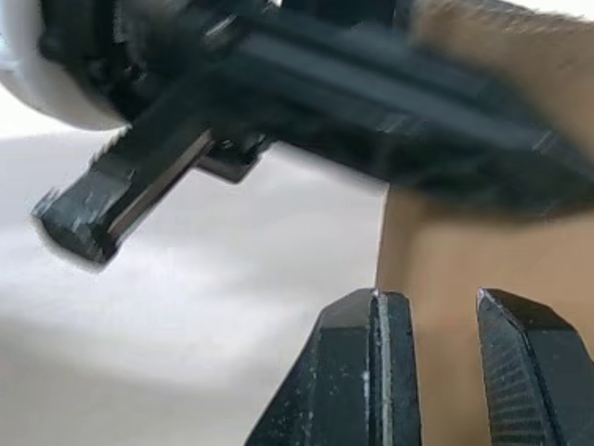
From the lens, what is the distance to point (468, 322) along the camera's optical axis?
104 millimetres

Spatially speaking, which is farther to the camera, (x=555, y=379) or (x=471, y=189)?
(x=471, y=189)

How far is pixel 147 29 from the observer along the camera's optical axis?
0.382 ft

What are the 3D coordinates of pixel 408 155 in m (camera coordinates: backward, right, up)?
(-0.107, 0.019, 0.012)

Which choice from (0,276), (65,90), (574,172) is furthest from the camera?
(0,276)

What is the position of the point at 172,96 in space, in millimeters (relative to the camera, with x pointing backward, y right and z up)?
(-117, -22, 23)

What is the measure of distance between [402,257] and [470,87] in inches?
1.38

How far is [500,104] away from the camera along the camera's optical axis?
0.334ft

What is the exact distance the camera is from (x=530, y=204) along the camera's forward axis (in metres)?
0.106

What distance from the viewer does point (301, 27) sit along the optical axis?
0.111 metres

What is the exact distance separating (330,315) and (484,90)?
5.0cm

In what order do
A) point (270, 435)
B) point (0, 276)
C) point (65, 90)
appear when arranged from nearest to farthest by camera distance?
point (270, 435) < point (65, 90) < point (0, 276)

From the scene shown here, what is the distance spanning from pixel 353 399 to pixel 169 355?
15.2 centimetres

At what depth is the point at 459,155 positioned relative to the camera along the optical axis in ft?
0.337

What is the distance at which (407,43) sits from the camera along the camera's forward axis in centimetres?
11.2

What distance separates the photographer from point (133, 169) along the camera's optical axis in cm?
11.1

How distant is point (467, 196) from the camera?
10.9 cm

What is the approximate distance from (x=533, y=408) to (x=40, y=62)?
112 millimetres

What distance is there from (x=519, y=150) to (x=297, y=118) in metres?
0.039

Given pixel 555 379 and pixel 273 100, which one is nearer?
pixel 555 379

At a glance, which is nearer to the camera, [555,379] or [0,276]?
[555,379]

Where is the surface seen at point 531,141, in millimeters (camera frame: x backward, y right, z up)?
(-98, 38, 13)

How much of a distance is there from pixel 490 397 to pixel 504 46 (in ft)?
0.201
